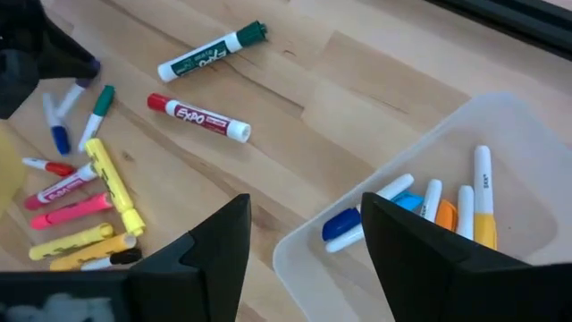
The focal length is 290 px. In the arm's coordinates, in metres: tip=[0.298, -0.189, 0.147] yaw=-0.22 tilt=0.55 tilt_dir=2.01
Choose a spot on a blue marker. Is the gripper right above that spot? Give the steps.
Blue marker: pixel (54, 122)
Going straight down, the gripper lands at: (357, 192)
Offset right in the image ≈ -0.370 m
Offset up in the image ≈ 0.080 m
Image right, in the arm's axes = (cos(yaw), sin(yaw)) = (cos(-0.22), sin(-0.22)) = (0.976, -0.218)
Image up, in the arm's axes = (-sin(yaw), cos(yaw)) = (0.218, 0.976)
Move = offset right × image right + offset up × image up = -0.370 × (0.976, -0.218) + 0.080 × (0.218, 0.976) = (-0.344, 0.159) m
New position = tip + move = (0.298, -0.189) + (-0.344, 0.159) = (-0.046, -0.030) m
Length of the move = √((-0.344)² + 0.159²) = 0.379 m
Lined up (within 0.02 m)? 0.379 ≥ 0.02, so no
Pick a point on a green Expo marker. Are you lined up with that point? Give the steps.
Green Expo marker: pixel (248, 36)
Going straight down, the gripper lands at: (357, 192)
Offset right in the image ≈ -0.095 m
Offset up in the image ≈ 0.144 m
Image right, in the arm's axes = (cos(yaw), sin(yaw)) = (cos(-0.22), sin(-0.22)) = (0.976, -0.218)
Image up, in the arm's axes = (-sin(yaw), cos(yaw)) = (0.218, 0.976)
Move = offset right × image right + offset up × image up = -0.095 × (0.976, -0.218) + 0.144 × (0.218, 0.976) = (-0.061, 0.161) m
New position = tip + move = (0.298, -0.189) + (-0.061, 0.161) = (0.237, -0.028) m
Length of the move = √((-0.061)² + 0.161²) = 0.172 m
Lined up (within 0.02 m)? 0.172 ≥ 0.02, so no
